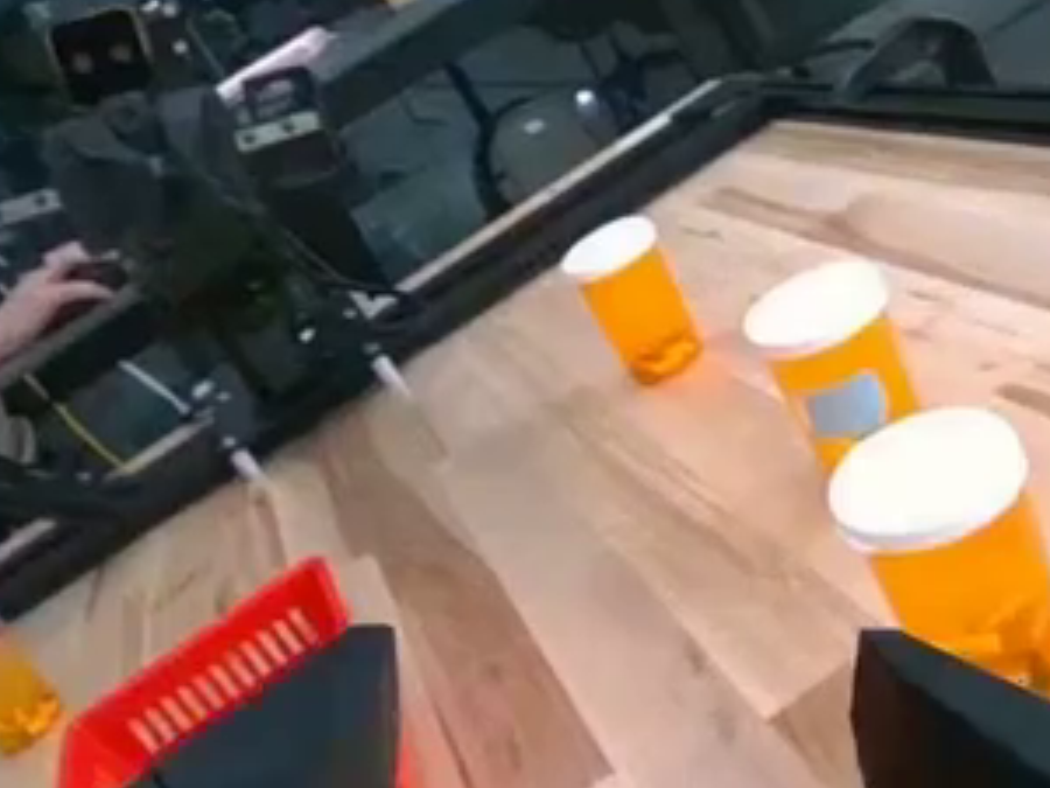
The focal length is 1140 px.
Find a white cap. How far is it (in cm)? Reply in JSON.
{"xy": [929, 478], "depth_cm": 25.9}
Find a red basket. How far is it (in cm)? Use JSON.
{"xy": [285, 625], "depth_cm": 42.1}
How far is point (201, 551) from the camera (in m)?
0.655
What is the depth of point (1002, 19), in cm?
322.7
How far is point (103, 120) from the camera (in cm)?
52.8
